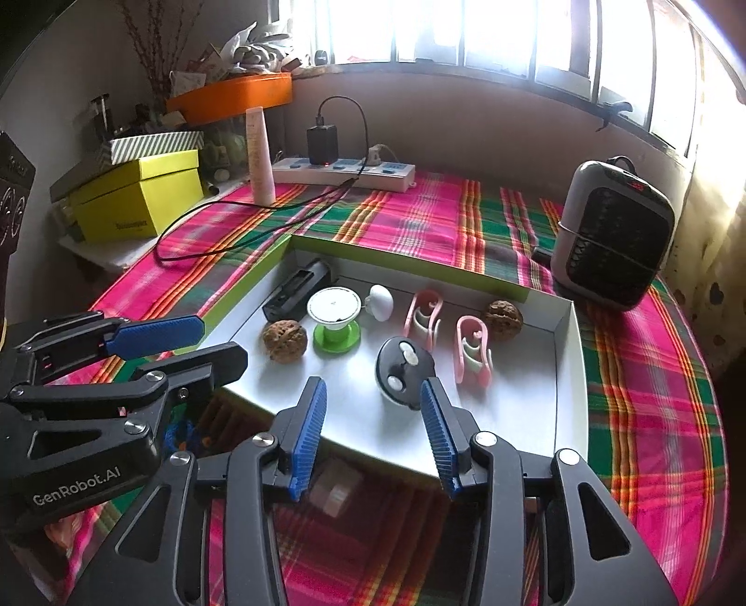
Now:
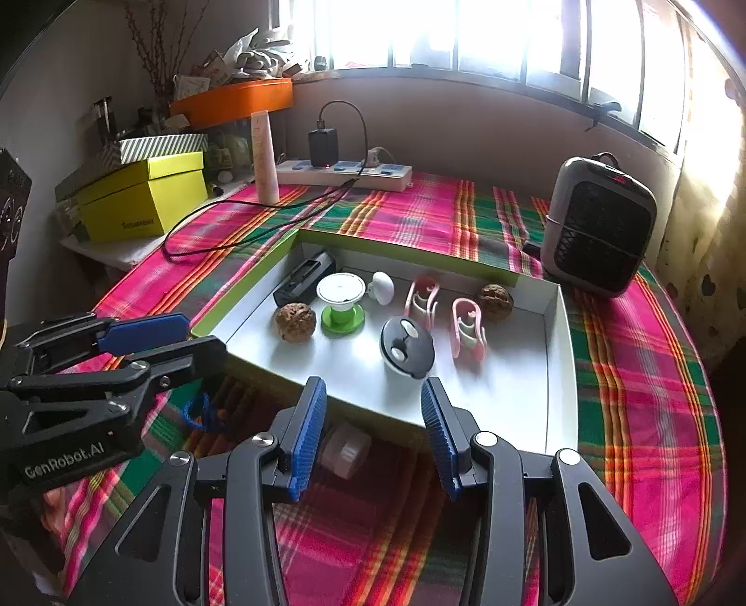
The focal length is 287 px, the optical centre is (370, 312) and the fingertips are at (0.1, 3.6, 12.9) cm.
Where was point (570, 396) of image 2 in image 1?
[580, 420]
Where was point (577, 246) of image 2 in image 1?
[591, 257]
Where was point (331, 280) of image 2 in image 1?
[324, 296]
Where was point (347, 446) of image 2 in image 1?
[337, 488]
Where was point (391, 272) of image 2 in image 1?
[391, 284]
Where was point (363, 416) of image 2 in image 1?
[356, 455]
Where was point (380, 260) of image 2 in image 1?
[378, 271]
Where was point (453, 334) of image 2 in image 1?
[457, 356]
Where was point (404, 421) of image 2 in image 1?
[400, 464]
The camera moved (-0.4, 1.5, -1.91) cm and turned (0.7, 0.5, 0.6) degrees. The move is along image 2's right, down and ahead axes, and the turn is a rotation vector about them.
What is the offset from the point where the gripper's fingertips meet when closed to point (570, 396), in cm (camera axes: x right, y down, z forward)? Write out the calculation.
Same point in image 1: (580, 420)
Lens distortion: too large to triangulate
Estimated depth ~ 13.2 cm
Right of the camera ~ 11.6 cm
Down from the camera ~ 4.9 cm
From the fingertips = (right, down, depth) - fingertips = (11.6, 4.9, 13.2) - (0.1, 3.6, 12.9) = (11.5, 1.3, 0.3) cm
Between the fingers? no
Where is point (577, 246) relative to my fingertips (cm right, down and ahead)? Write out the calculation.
Same point in image 1: (591, 257)
Lens distortion: too large to triangulate
Estimated depth ~ 22.2 cm
Right of the camera ~ 20.2 cm
Down from the camera ~ -6.5 cm
From the fingertips = (right, down, depth) - fingertips = (20.2, -6.5, 22.2) - (0.1, 3.6, 12.9) = (20.1, -10.1, 9.3) cm
Between the fingers? no
